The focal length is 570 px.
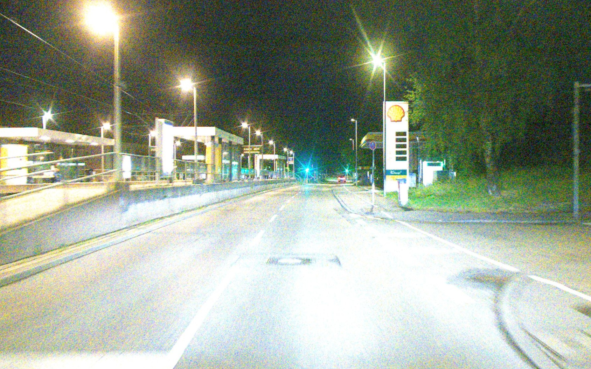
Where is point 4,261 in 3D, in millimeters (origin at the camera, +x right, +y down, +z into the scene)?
(-4382, 1103, 8724)

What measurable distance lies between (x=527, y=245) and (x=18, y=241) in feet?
31.9

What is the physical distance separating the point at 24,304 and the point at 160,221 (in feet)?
32.4

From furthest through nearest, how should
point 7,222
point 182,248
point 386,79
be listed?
point 386,79, point 182,248, point 7,222

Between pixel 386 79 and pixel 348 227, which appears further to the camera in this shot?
pixel 386 79

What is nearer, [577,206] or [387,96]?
[577,206]

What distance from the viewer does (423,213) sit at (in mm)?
21010

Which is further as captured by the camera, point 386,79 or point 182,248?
point 386,79

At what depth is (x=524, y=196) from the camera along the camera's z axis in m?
21.3

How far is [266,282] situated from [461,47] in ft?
52.0

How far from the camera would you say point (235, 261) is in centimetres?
979

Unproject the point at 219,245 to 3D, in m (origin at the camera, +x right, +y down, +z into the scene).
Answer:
(-1.62, 1.23, 12.15)

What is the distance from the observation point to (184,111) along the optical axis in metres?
40.9

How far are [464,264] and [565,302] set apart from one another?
10.4ft

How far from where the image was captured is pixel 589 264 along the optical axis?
29.3 feet

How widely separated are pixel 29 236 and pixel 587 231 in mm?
12820

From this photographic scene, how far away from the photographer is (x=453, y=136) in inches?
959

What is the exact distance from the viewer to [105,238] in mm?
12139

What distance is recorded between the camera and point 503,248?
11462mm

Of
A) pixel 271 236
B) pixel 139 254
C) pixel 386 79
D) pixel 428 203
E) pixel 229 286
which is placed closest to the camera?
pixel 229 286

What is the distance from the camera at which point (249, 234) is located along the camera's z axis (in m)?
14.0

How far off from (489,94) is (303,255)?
43.3 feet

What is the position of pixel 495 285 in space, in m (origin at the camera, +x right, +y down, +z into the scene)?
(2.69, 1.29, 7.51)
